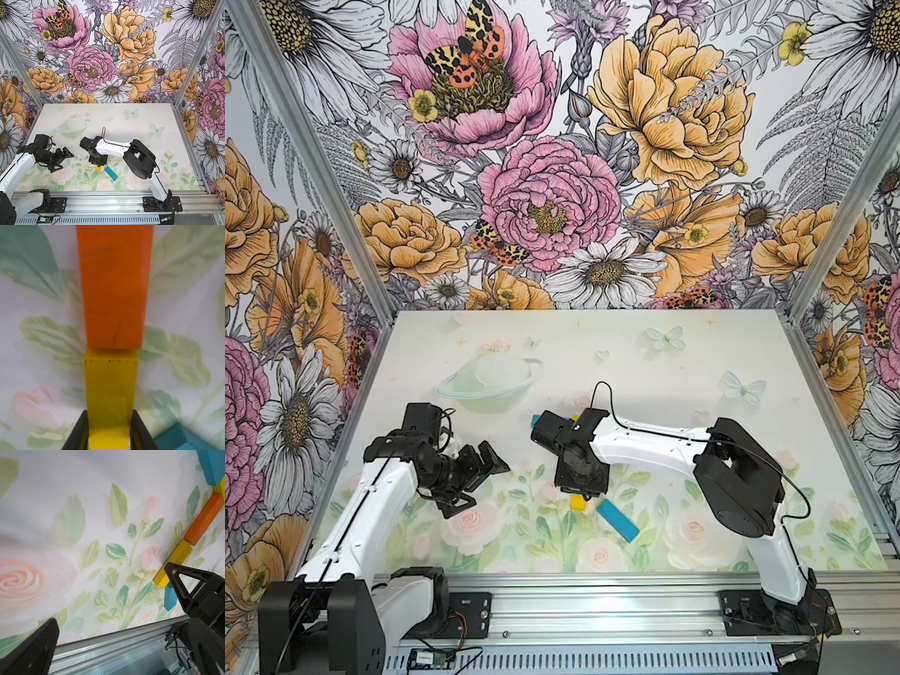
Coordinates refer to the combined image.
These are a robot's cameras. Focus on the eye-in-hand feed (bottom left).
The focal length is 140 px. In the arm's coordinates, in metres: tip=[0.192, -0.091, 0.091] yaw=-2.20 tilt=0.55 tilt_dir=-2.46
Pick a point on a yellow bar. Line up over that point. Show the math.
Yellow bar: at (179, 553)
Going straight down, the gripper lands at: (88, 558)
Gap right in the image: about 0.154 m
Gap up in the image: about -0.045 m (as if seen from straight overhead; perspective puts the point's pixel above the landing spot)
Image right, in the arm's axes = (cos(yaw), sin(yaw)) = (cos(-2.20), sin(-2.20)) = (-0.589, -0.808)
Image up, in the arm's axes = (-sin(yaw), cos(yaw)) = (0.808, -0.589)
Move = gap right * image right + gap up * image up = 0.154 * (-0.589, -0.808) + (-0.045) * (0.808, -0.589) = (-0.127, -0.098) m
Goal = tip + move = (0.192, -0.091) + (-0.127, -0.098) = (0.065, -0.189) m
Length of the move = sqrt((-0.127)^2 + (-0.098)^2) = 0.160 m
Lined up before moving (within 0.02 m)? 0.160 >= 0.02, so no
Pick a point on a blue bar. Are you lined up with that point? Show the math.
Blue bar: at (169, 598)
Going straight down, the gripper lands at: (88, 558)
Gap right in the image: about 0.153 m
Gap up in the image: about -0.157 m
Image right, in the arm's axes = (cos(yaw), sin(yaw)) = (cos(-2.20), sin(-2.20)) = (-0.589, -0.808)
Image up, in the arm's axes = (-sin(yaw), cos(yaw)) = (0.808, -0.589)
Move = gap right * image right + gap up * image up = 0.153 * (-0.589, -0.808) + (-0.157) * (0.808, -0.589) = (-0.217, -0.031) m
Goal = tip + move = (0.192, -0.091) + (-0.217, -0.031) = (-0.025, -0.122) m
Length of the move = sqrt((-0.217)^2 + (-0.031)^2) = 0.219 m
Lined up (within 0.02 m)? 0.219 >= 0.02, so no
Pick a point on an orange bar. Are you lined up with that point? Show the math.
Orange bar: at (204, 521)
Going straight down, the gripper lands at: (88, 558)
Gap right in the image: about 0.199 m
Gap up in the image: about 0.000 m
Image right, in the arm's axes = (cos(yaw), sin(yaw)) = (cos(-2.20), sin(-2.20)) = (-0.589, -0.808)
Image up, in the arm's axes = (-sin(yaw), cos(yaw)) = (0.808, -0.589)
Move = gap right * image right + gap up * image up = 0.199 * (-0.589, -0.808) + 0.000 * (0.808, -0.589) = (-0.117, -0.161) m
Goal = tip + move = (0.192, -0.091) + (-0.117, -0.161) = (0.075, -0.252) m
Length of the move = sqrt((-0.117)^2 + (-0.161)^2) = 0.199 m
Lined up (within 0.02 m)? 0.199 >= 0.02, so no
